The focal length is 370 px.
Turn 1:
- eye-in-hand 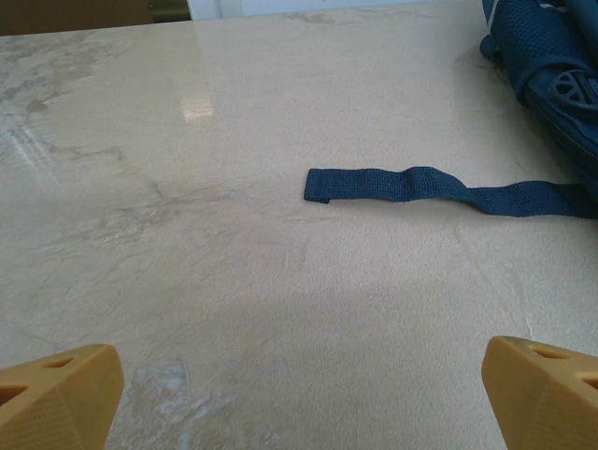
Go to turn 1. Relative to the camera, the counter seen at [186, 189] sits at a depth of 22.2 centimeters.
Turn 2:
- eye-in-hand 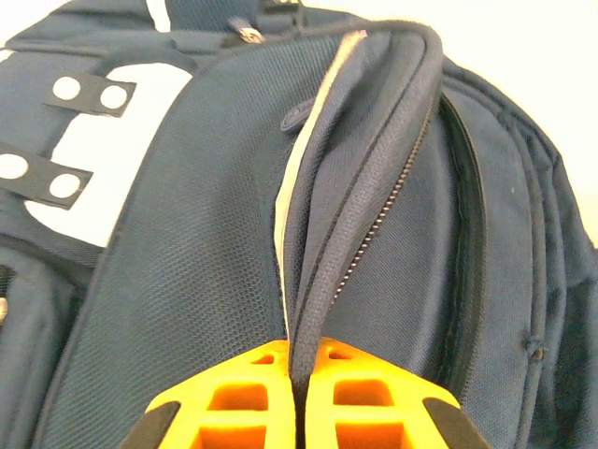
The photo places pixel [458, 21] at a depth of 26.9 centimeters.
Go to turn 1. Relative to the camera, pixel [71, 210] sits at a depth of 21.5 centimeters.
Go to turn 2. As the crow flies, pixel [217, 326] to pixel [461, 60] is 24.6 centimeters.
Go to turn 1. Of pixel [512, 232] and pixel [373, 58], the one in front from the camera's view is pixel [512, 232].
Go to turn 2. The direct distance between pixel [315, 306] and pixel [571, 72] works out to 27.1 centimeters.
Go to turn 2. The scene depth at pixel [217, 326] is 13.5 centimeters.
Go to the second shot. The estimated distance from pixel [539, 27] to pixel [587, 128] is 8.4 centimeters.
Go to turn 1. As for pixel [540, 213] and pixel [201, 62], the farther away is pixel [201, 62].
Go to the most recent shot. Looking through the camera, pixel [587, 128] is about 22.9 centimeters away.
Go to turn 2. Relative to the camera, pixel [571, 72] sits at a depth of 24.2 centimeters.
